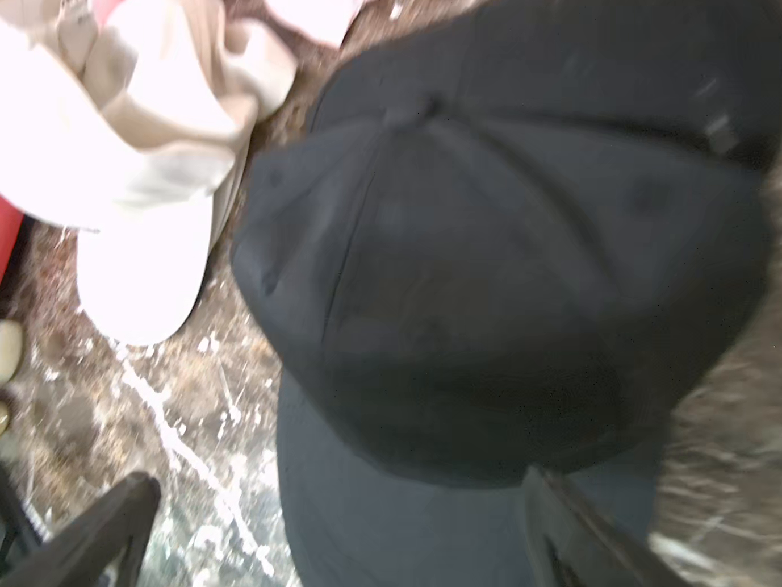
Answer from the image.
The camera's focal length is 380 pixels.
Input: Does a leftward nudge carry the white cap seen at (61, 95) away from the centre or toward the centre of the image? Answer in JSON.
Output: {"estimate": "away from the centre"}
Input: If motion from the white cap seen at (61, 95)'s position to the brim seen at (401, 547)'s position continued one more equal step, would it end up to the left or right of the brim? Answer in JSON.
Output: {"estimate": "right"}
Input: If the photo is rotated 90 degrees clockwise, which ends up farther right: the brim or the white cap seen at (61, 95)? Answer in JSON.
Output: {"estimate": "the white cap"}
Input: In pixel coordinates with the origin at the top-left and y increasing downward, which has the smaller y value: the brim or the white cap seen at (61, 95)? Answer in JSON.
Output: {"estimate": "the white cap"}
